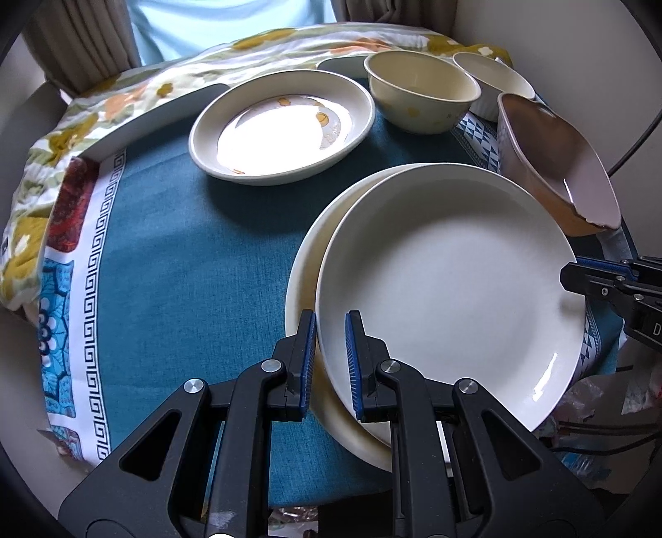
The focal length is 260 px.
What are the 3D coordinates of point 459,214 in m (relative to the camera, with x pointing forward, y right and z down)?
(0.159, 0.088, -0.027)

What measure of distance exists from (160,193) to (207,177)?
0.184 ft

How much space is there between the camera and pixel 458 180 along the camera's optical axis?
0.15 m

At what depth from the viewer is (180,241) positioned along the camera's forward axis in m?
0.18

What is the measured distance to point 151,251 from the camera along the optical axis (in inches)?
7.17

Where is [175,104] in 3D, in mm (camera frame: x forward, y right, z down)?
(229, -192, -183)

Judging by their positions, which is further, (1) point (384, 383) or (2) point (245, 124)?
(2) point (245, 124)

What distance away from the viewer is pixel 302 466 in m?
0.12

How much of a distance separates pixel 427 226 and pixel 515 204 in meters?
0.07

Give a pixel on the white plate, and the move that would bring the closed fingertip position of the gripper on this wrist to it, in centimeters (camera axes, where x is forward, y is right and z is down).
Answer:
(451, 290), offset (1.5, 7.5, -1.2)

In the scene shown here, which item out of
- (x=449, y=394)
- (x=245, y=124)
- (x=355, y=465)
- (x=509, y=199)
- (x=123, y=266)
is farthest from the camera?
(x=245, y=124)

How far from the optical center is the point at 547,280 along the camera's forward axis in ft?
0.44

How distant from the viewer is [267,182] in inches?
7.07

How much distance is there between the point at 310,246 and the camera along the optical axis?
0.14m

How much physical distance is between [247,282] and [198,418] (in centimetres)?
12.2

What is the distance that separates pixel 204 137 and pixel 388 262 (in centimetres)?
20.6

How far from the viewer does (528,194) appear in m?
0.14

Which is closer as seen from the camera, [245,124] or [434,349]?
[434,349]

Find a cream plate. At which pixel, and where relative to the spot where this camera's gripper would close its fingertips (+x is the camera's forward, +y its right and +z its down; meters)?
(302, 286), offset (-0.003, -0.014, -0.018)
